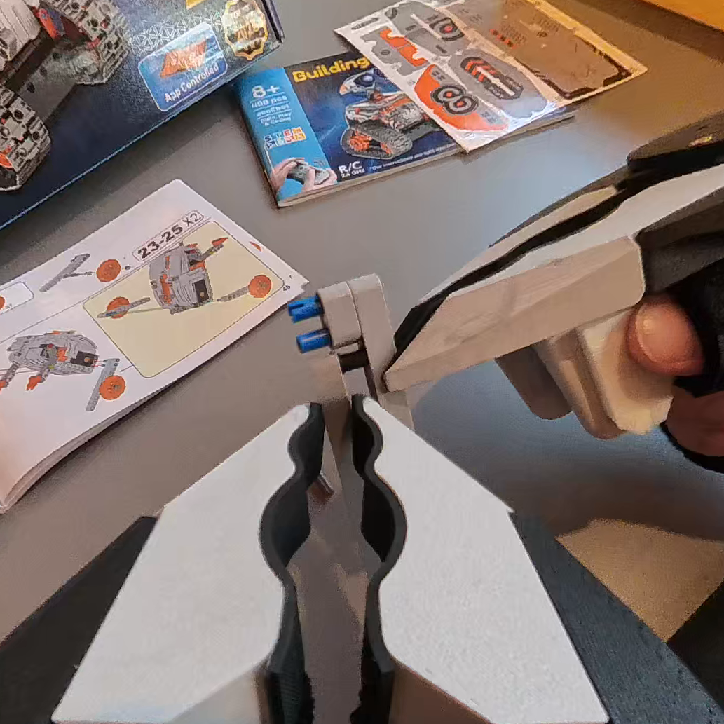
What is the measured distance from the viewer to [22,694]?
0.060 m

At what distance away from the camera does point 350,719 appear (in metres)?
0.187

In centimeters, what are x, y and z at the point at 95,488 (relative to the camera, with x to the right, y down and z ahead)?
(-12.3, 6.0, 25.0)

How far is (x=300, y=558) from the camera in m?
0.224

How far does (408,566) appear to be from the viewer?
81 millimetres

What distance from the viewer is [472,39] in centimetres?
42.1

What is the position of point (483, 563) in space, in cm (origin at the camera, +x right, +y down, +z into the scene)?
(1.8, 3.1, 8.2)

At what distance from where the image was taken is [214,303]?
1.010 feet

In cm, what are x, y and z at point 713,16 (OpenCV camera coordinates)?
(21.7, -20.7, 40.2)

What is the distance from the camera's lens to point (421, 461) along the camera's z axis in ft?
0.352

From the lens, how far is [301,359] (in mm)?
284

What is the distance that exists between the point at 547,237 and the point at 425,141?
21.2cm

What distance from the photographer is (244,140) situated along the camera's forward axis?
1.273ft
